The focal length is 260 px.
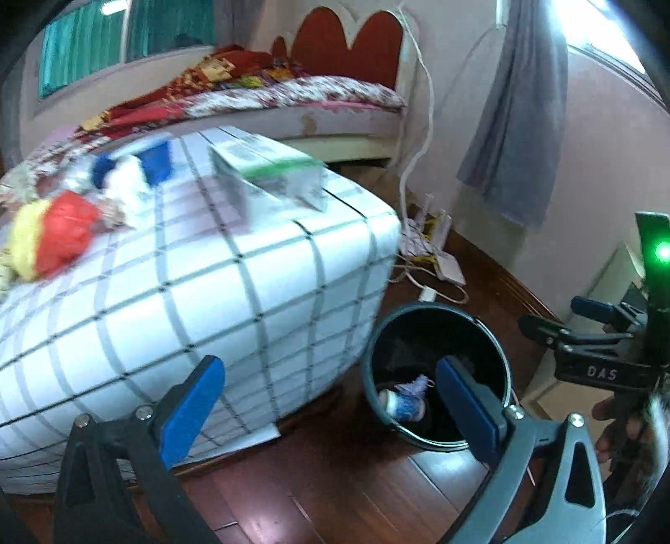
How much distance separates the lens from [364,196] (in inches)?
7.90

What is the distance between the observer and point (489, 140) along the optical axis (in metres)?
0.523

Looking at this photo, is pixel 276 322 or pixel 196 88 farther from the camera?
pixel 196 88

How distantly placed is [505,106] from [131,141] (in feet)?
3.108

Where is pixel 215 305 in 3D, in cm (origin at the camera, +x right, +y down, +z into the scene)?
(-6.1, 1.1, 12.9)

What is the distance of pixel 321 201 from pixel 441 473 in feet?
1.804

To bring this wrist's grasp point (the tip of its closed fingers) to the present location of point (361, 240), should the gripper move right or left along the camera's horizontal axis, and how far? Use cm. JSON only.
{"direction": "right", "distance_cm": 2.4}

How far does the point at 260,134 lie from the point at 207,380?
27.64 inches

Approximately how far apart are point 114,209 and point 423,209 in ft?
3.338

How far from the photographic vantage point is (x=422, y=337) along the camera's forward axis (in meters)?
0.440

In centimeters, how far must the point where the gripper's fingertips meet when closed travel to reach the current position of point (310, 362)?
12.1

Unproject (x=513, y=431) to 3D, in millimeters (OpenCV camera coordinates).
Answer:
(57, 45, 53)

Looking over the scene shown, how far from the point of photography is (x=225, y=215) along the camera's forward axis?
174mm

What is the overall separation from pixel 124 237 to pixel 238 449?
34.7 cm

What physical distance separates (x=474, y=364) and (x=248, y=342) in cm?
39.8

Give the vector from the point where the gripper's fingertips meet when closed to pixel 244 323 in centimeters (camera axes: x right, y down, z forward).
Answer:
(-4.8, -1.2, 1.3)

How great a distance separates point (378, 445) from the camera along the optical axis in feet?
1.417

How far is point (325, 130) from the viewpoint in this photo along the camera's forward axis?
711 millimetres

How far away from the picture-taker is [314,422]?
459 mm

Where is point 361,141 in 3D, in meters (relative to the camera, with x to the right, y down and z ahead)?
(0.124, -0.521, 0.824)

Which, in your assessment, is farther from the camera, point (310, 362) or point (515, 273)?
point (515, 273)

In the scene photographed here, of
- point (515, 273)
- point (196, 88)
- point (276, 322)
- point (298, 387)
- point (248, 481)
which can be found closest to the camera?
point (276, 322)

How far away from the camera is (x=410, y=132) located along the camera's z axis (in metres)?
0.870

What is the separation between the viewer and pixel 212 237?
15.3 cm

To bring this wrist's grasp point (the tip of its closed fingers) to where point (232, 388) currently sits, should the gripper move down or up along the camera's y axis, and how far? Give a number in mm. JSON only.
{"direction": "down", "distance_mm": 51}

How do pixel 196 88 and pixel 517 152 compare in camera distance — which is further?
pixel 196 88

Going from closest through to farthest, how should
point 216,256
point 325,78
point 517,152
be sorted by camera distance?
point 216,256, point 517,152, point 325,78
